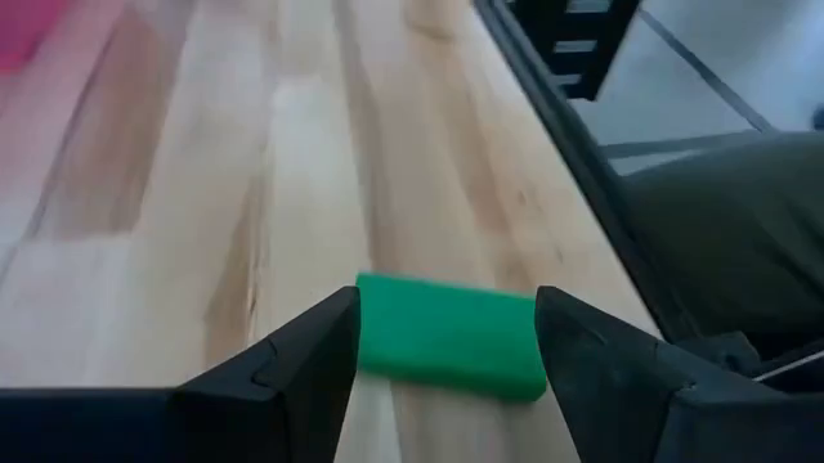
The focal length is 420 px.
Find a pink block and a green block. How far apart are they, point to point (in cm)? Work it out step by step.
Pink block: at (23, 34), depth ≈ 22.4 cm
Green block: at (447, 335), depth ≈ 12.9 cm
Gap in the image plane ≈ 26.1 cm
Depth gap = 22.4 − 12.9 = 9.5 cm
Straight-line distance = √(gap in the image plane² + depth gap²) = √(26.1² + 9.5²) = 27.8 cm
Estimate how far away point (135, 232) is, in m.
0.16
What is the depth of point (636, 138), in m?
1.27
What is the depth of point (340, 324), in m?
0.09
